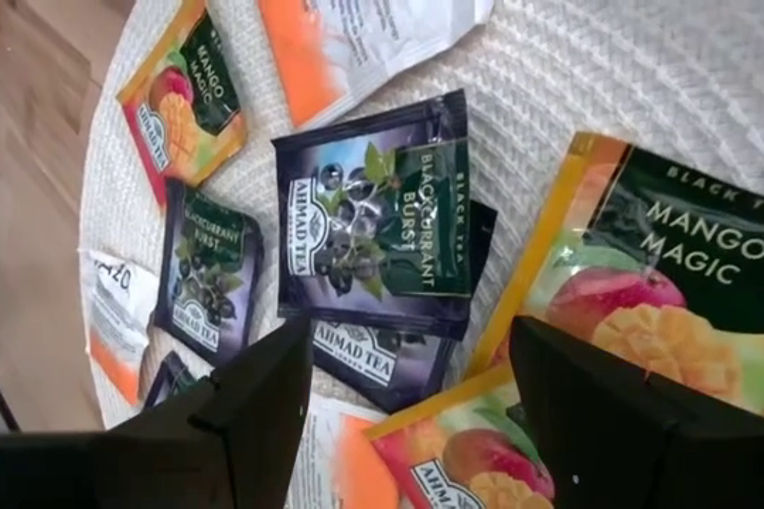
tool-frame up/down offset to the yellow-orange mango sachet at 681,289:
up by 1.4 cm
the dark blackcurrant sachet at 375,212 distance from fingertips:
4.9 cm
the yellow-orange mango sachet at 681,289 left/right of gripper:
right
